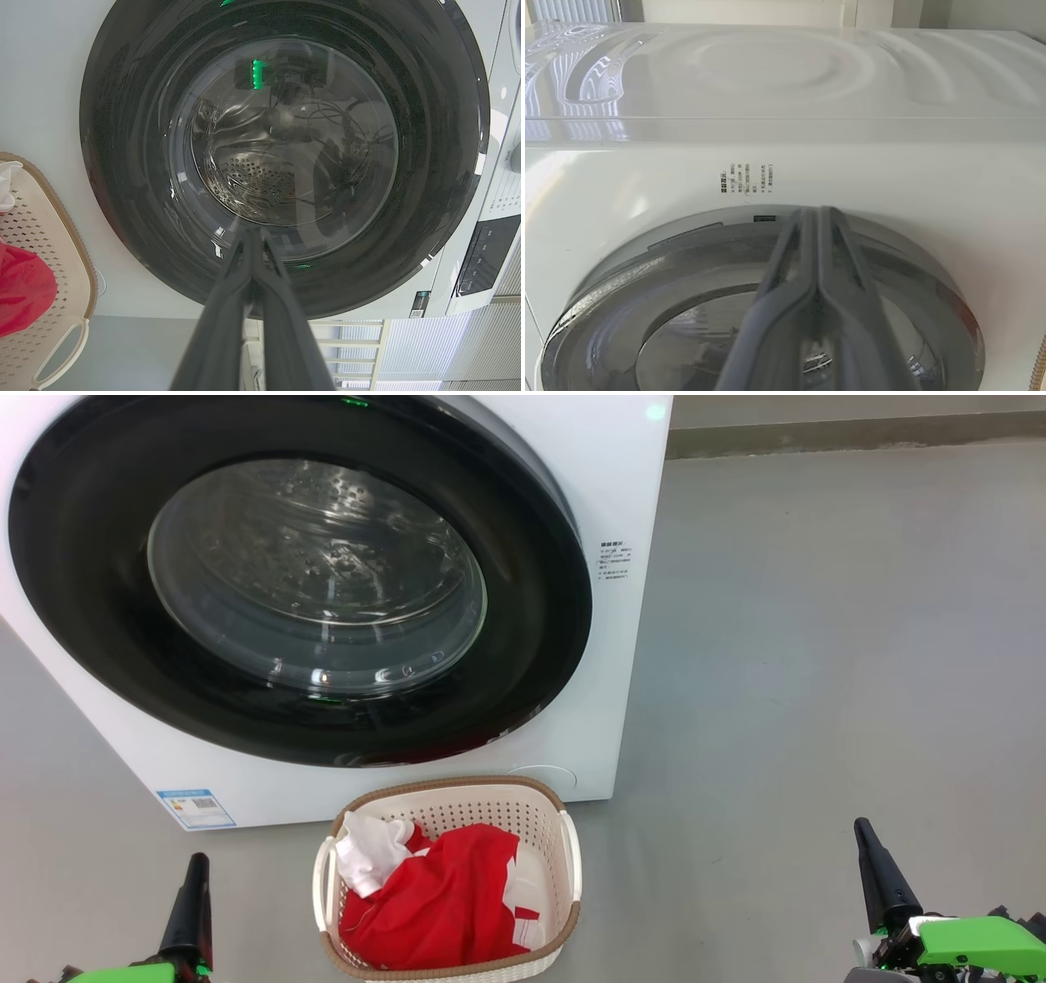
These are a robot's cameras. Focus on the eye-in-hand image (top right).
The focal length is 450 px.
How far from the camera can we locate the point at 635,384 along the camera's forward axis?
20.25 inches

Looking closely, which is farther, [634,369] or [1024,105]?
[634,369]

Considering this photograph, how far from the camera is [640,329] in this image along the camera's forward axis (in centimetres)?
45.7

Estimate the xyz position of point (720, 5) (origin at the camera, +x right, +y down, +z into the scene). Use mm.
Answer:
(-163, -467, 1072)

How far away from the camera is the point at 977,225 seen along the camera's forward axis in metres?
0.418

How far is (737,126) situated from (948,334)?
0.284m

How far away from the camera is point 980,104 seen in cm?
40.5

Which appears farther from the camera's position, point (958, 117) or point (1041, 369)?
point (1041, 369)

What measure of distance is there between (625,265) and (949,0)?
933 millimetres

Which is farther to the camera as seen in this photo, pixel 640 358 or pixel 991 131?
pixel 640 358

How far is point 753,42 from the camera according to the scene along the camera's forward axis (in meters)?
0.524

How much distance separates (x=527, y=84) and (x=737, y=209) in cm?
24.9

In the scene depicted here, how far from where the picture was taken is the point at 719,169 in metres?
0.370

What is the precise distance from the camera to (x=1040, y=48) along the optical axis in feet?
1.783

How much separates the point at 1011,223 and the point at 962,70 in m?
0.169

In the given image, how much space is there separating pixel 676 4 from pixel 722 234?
88.0cm

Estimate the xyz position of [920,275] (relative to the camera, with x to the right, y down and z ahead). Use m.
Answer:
(0.116, 0.069, 0.390)

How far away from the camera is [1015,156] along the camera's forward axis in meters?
0.374

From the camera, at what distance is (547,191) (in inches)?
14.86

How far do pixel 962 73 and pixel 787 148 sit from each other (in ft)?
0.750

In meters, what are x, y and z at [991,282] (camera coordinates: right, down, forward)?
(0.213, 0.090, 0.466)

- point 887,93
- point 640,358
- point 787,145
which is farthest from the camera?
point 640,358

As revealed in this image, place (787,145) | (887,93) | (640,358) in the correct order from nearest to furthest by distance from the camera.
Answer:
(787,145)
(887,93)
(640,358)
